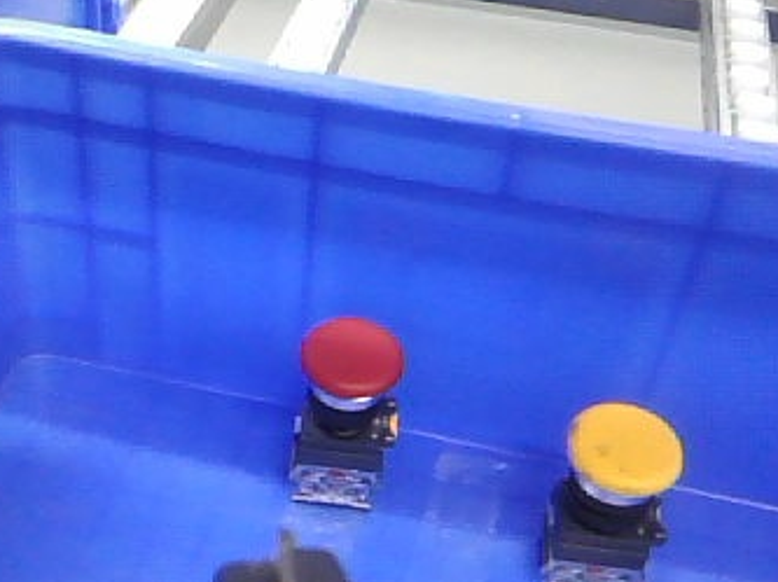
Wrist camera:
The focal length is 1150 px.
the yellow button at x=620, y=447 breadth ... 0.039m
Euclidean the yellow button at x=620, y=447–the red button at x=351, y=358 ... 0.099m
